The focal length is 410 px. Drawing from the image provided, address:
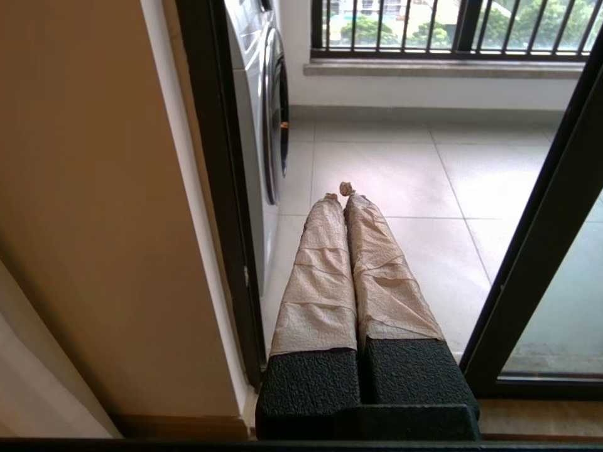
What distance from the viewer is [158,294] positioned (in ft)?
2.012

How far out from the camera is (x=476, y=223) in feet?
5.006

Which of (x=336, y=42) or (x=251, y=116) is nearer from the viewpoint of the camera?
(x=251, y=116)

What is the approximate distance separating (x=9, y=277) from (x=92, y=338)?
203mm

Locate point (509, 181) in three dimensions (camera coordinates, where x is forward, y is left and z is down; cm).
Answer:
(173.2, -89.5, -19.3)

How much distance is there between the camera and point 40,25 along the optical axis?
1.226 feet

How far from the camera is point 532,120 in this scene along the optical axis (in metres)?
2.112

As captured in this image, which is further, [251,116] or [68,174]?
[251,116]

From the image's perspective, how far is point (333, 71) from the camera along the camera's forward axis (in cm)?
202.1

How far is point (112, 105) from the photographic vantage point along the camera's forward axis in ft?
1.383

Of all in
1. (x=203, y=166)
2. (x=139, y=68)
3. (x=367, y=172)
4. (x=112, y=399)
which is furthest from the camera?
(x=367, y=172)

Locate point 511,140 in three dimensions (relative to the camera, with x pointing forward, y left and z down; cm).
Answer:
(199.2, -104.1, -42.0)

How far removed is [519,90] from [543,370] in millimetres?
1527

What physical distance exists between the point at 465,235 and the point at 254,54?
39.55 inches

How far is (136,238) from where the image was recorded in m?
0.539

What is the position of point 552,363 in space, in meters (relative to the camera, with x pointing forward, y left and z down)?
(1.065, -0.672, 0.366)

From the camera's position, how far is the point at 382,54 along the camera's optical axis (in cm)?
205.2

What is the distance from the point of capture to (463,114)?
212.1cm

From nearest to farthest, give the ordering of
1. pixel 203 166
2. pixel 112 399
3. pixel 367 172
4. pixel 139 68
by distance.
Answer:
pixel 139 68 < pixel 203 166 < pixel 112 399 < pixel 367 172

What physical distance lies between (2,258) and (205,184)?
0.993ft

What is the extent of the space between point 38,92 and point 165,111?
0.127 meters

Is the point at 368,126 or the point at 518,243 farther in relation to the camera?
the point at 368,126

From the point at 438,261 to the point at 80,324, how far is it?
1.094m
